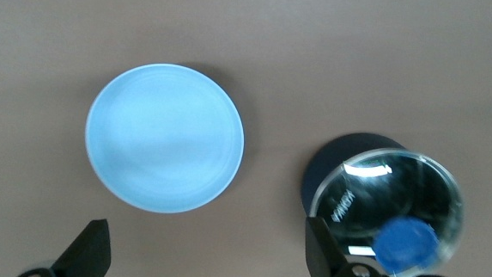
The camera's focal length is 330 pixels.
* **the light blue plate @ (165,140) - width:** 7.8 inches.
